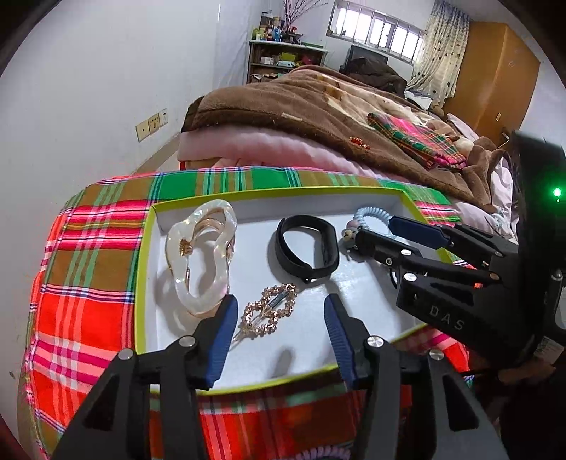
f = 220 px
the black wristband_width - 5.3 centimeters
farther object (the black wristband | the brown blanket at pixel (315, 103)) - the brown blanket
